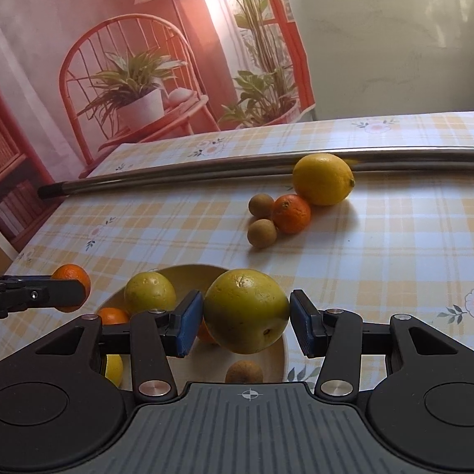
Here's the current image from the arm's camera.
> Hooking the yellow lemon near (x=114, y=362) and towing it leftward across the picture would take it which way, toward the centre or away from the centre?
Away from the centre.
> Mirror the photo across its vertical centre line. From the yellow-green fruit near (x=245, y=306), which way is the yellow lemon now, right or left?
Right.
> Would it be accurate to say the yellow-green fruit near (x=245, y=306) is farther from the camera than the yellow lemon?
No.
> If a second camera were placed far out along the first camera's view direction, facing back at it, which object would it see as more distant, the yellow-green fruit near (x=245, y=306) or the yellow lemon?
The yellow-green fruit.
